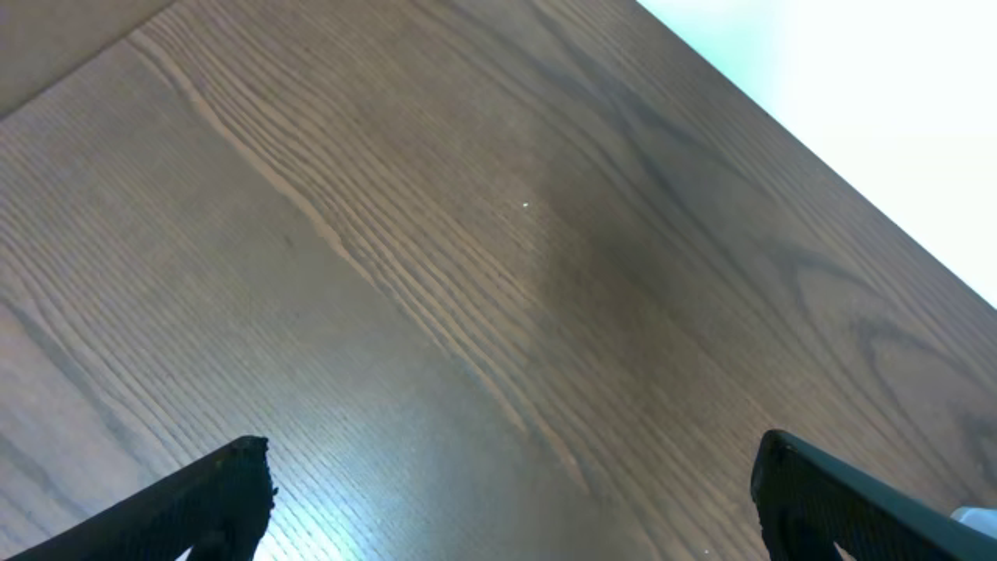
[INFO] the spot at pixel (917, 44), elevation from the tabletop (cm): 13
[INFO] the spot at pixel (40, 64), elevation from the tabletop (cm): 0
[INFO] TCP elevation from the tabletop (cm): 28
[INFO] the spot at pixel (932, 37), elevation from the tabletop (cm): 14
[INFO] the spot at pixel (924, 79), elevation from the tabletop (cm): 12
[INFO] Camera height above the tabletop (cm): 38
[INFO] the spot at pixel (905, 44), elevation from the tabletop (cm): 13
